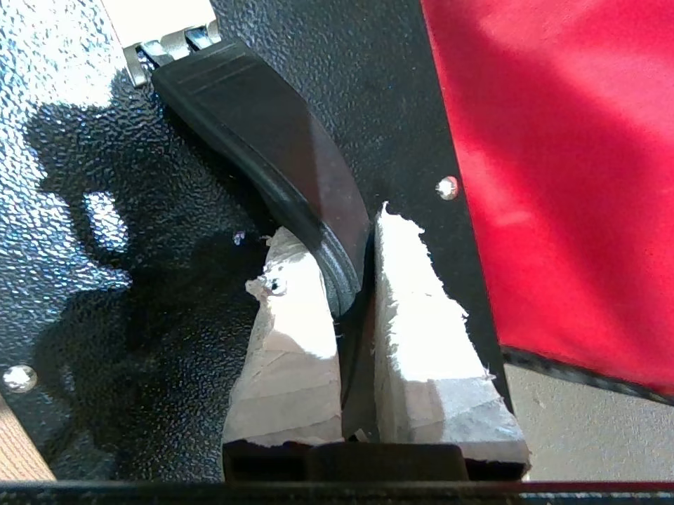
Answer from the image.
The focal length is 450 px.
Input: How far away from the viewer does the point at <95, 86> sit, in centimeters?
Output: 10.1
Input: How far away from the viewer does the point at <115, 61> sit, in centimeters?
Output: 10.3
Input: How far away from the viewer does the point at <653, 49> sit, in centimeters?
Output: 17.8
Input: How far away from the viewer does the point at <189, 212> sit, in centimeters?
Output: 12.0
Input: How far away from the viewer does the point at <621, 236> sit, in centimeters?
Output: 21.9
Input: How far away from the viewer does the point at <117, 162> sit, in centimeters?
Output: 10.6
